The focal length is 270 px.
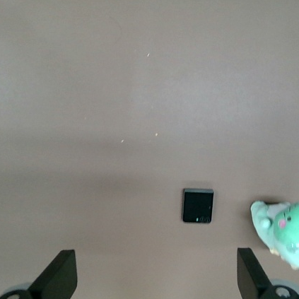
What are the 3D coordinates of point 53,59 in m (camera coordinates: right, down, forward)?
(-0.213, -0.202, 0.632)

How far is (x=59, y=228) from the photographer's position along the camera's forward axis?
0.68 m

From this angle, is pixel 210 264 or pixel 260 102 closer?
pixel 260 102

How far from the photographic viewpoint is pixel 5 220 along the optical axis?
680 millimetres

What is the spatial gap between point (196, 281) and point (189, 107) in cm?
44.2

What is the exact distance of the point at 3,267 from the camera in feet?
2.28

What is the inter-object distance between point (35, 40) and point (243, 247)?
2.276 ft

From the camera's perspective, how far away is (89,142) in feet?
2.14

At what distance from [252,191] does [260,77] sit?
0.28m

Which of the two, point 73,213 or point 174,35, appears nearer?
point 174,35

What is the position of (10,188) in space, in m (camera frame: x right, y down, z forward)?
(-0.326, 0.092, 0.670)

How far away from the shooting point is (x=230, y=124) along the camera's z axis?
634 mm

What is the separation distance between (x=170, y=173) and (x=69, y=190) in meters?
0.24

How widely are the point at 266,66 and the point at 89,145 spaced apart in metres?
0.45

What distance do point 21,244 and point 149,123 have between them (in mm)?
428

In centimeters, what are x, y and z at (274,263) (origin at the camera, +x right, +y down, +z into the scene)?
(32.3, 29.4, 67.2)

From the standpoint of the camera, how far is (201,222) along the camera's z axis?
2.149 feet

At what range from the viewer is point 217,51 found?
24.22 inches

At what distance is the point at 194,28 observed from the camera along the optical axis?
611 millimetres

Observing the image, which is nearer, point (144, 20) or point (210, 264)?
point (144, 20)

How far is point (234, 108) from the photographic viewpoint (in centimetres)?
62.9
